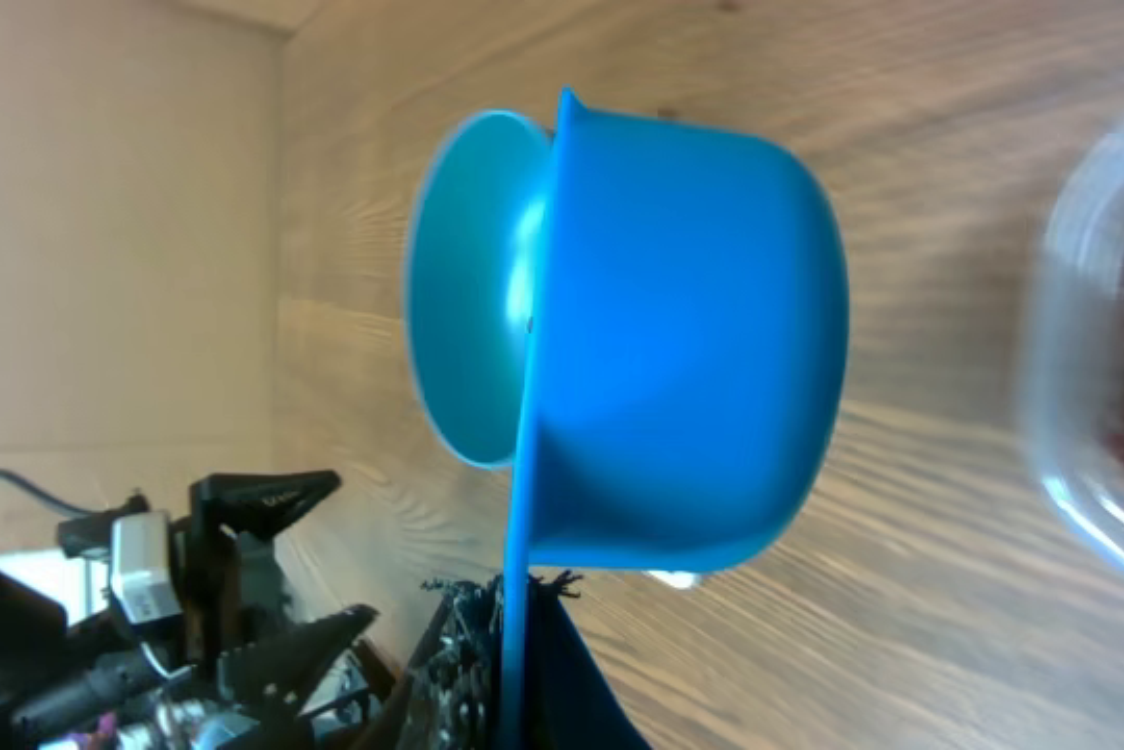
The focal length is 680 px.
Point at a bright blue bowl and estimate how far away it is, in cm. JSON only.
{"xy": [471, 257], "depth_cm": 39.3}
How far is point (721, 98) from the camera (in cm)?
32.6
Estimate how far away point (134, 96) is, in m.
0.886
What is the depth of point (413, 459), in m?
0.632
